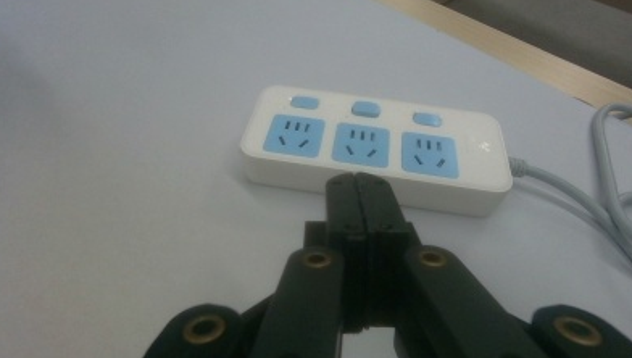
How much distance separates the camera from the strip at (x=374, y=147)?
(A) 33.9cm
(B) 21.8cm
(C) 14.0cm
B
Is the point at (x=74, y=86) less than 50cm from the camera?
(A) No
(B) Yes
B
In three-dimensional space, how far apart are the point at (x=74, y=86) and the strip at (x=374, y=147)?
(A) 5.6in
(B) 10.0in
B
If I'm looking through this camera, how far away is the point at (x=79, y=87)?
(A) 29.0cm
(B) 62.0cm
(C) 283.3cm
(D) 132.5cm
A
